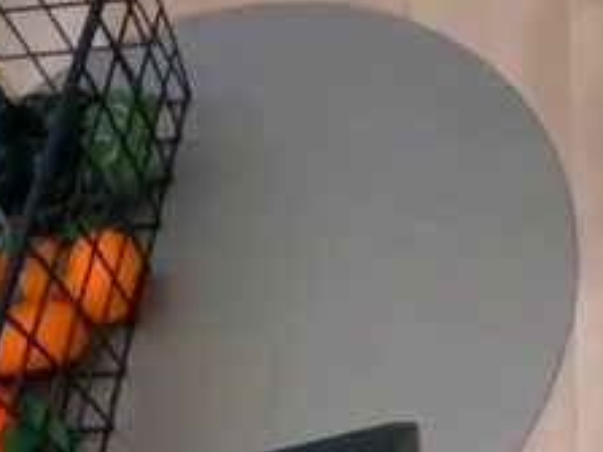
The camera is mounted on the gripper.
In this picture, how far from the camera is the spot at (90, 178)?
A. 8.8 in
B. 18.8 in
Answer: B.
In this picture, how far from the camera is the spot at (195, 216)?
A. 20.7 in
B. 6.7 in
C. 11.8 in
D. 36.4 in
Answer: A.
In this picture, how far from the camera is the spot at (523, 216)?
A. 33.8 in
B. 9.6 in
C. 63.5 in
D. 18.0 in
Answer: D.
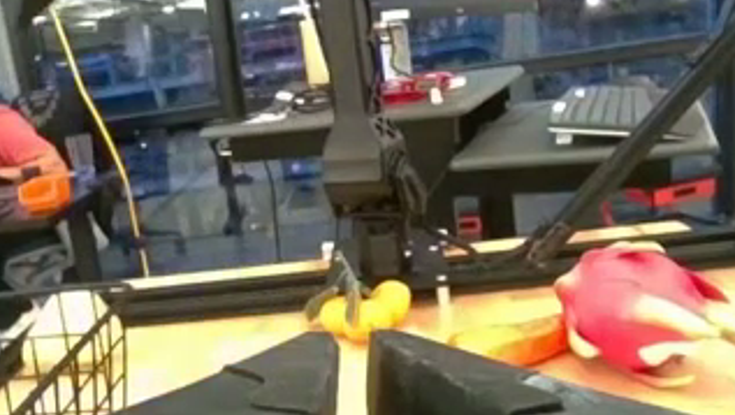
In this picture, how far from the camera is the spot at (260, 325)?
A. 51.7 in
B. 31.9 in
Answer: B.
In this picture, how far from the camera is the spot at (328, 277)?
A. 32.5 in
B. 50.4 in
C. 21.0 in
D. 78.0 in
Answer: A.
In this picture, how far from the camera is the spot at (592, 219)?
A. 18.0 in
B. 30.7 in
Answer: B.
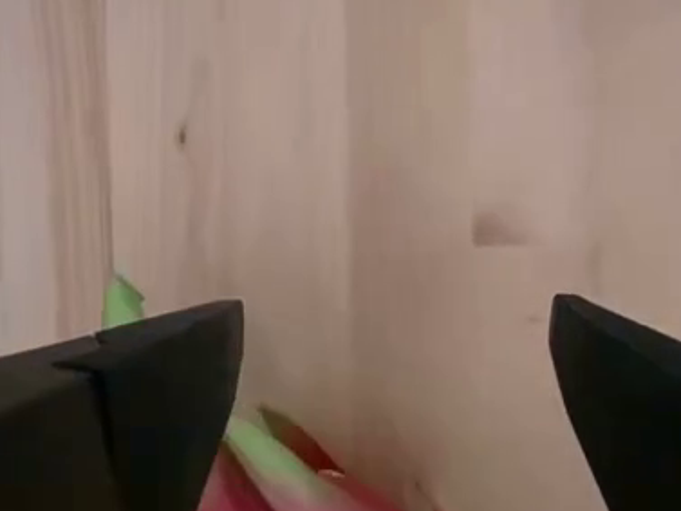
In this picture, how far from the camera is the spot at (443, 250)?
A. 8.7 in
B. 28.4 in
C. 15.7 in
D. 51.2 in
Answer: A.
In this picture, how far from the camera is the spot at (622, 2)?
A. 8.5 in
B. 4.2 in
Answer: A.
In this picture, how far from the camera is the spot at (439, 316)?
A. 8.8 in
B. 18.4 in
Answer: A.
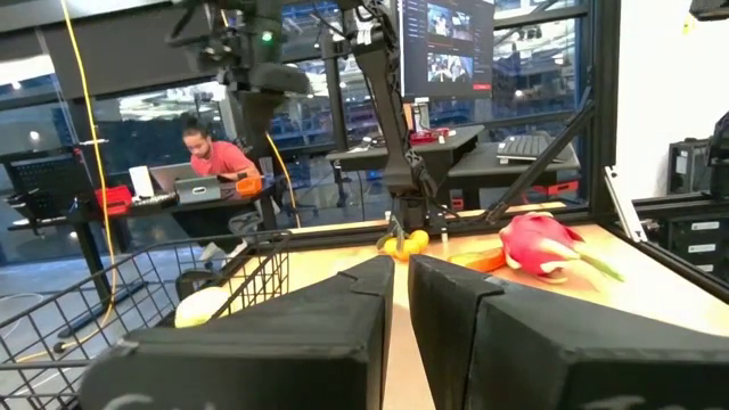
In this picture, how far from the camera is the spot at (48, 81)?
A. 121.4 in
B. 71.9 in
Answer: A.
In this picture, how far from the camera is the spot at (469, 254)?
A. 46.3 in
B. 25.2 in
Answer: B.
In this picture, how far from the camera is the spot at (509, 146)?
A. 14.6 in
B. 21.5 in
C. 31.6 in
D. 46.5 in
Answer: D.
